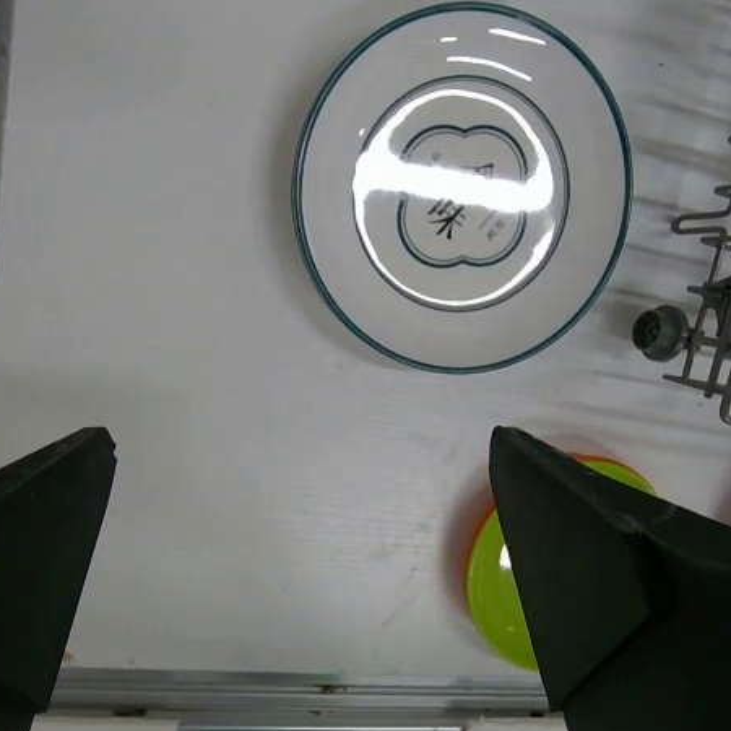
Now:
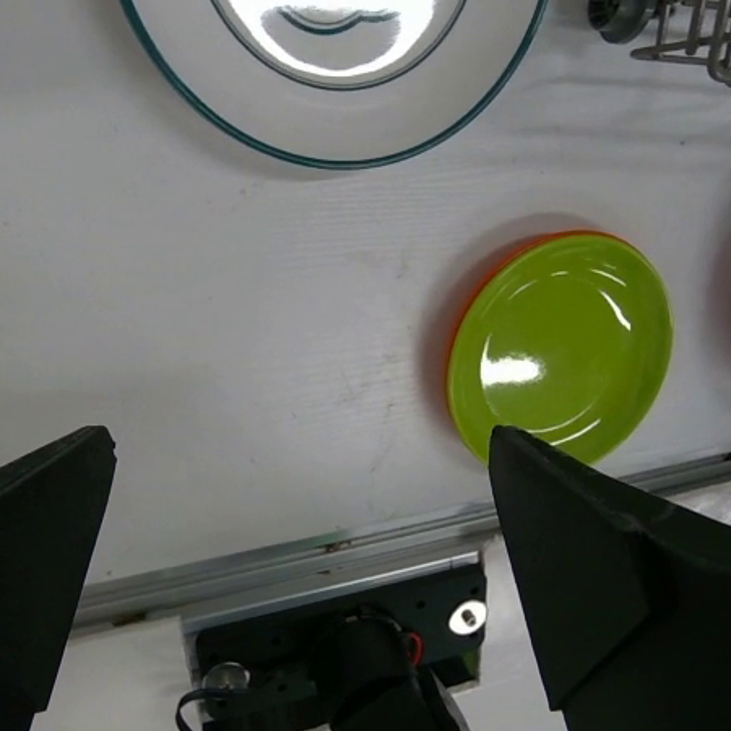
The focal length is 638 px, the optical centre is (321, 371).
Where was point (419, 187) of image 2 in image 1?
[478, 393]
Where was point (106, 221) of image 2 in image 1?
[225, 363]
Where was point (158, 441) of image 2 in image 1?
[209, 552]
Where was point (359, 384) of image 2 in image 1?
[391, 544]
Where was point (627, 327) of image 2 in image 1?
hidden
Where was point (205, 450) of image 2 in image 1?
[246, 570]
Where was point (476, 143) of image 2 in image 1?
[531, 369]
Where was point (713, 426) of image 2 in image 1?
hidden
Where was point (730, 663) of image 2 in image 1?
on the gripper
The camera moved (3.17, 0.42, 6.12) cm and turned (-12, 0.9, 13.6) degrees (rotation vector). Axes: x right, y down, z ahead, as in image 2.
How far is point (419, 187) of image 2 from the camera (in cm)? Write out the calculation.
Match in image 1: (478, 393)
Lens distortion: small
With the camera's turn undone = (478, 393) rotated by (12, -0.9, -13.6) degrees = (455, 222)
Shift in x = 455 − 419 = 36 px
Pixels from centre = 455 − 321 = 134 px
Depth = (focal length × move right − pixels from centre × move ahead) ÷ shift = (638 × 3.17 − 134 × 6.12) ÷ 36 = (2022.46 − 820.08) ÷ 36 = 1202.38 ÷ 36 = 33.4 cm
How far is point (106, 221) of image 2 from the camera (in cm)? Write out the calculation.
Match in image 1: (225, 363)
Lens distortion: small
With the camera's turn undone = (225, 363) rotated by (12, -0.9, -13.6) degrees = (197, 253)
Shift in x = 197 − 106 = 91 px
Pixels from centre = 197 − 321 = -124 px
Depth = (focal length × move right − pixels from centre × move ahead) ÷ shift = (638 × 3.17 − (-124) × 6.12) ÷ 91 = (2022.46 − (-758.88)) ÷ 91 = 2781.34 ÷ 91 = 30.6 cm
